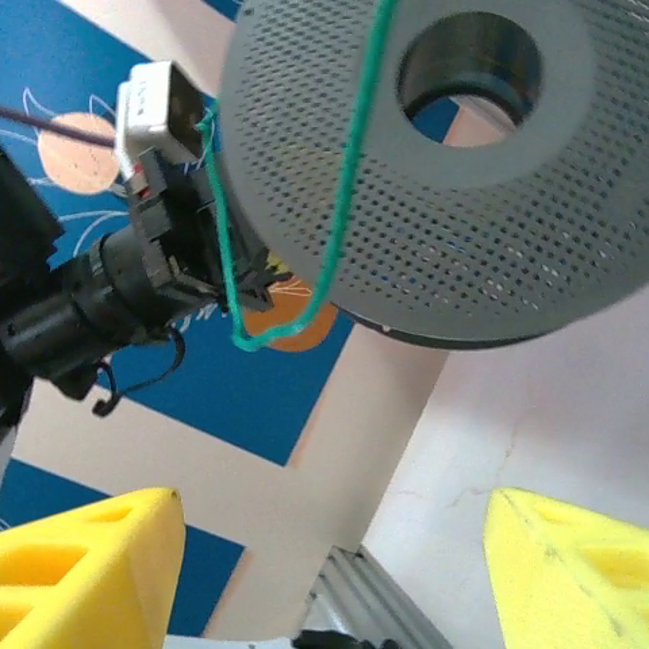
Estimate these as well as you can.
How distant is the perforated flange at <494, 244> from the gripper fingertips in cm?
12.7

